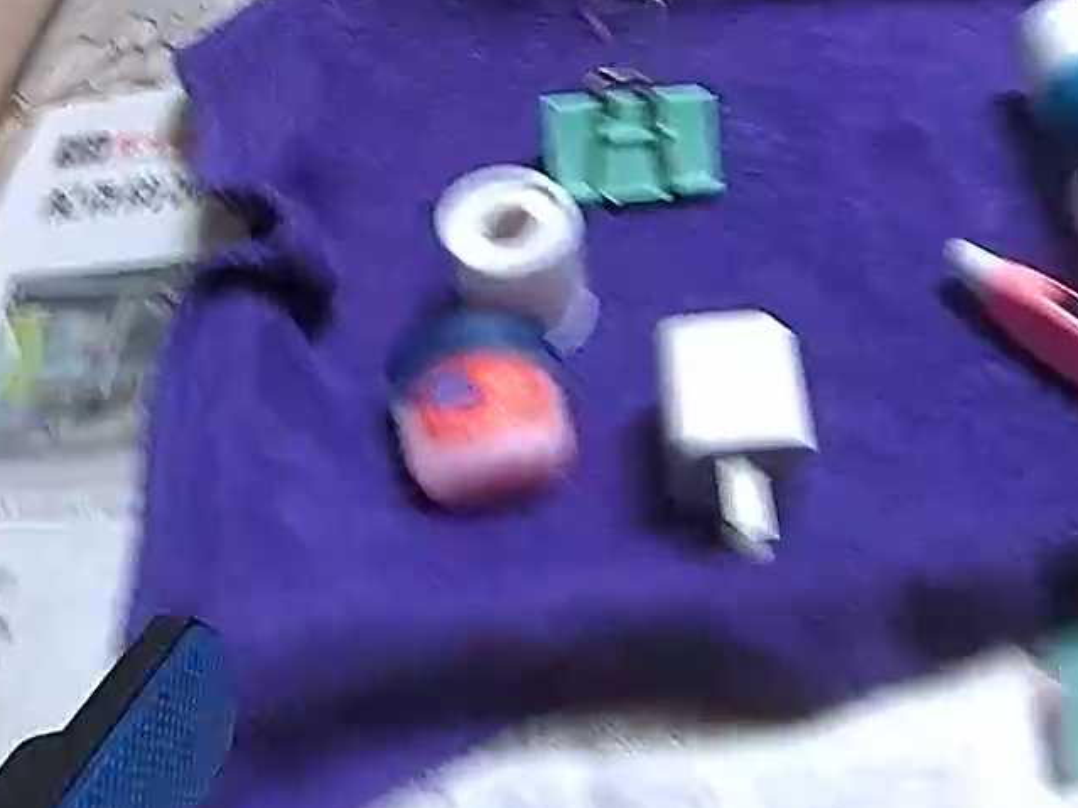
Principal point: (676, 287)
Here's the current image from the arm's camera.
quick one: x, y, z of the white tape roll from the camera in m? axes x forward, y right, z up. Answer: 0.219, -0.033, 0.020
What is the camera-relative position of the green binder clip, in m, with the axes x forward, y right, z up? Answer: 0.257, -0.009, 0.048
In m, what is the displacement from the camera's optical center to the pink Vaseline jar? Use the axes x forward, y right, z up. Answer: 0.203, -0.037, -0.016
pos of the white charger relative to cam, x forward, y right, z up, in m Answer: 0.194, 0.013, -0.015
